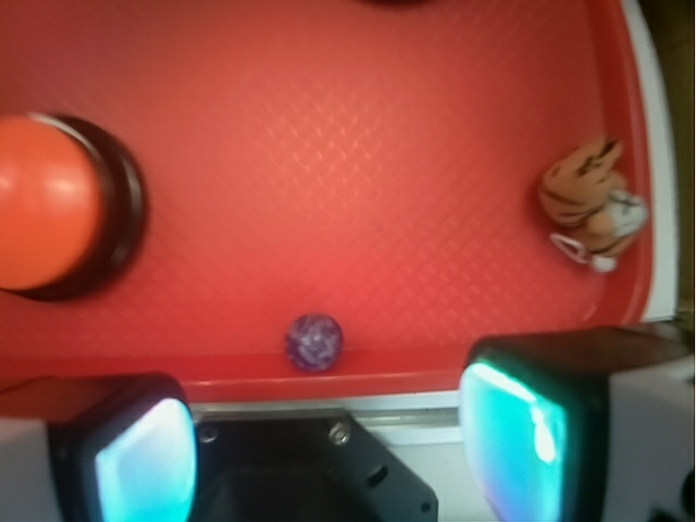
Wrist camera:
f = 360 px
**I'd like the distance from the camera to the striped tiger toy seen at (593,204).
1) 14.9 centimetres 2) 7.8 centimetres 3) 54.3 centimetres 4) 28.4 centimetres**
1

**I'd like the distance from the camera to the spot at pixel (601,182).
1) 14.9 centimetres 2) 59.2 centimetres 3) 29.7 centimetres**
1

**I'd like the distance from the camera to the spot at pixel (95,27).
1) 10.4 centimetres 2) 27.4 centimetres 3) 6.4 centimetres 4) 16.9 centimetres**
4

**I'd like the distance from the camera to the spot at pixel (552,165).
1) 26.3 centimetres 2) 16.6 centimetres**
2

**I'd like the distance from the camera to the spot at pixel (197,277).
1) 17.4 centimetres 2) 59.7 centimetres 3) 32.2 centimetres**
1

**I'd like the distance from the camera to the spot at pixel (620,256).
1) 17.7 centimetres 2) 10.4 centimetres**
1

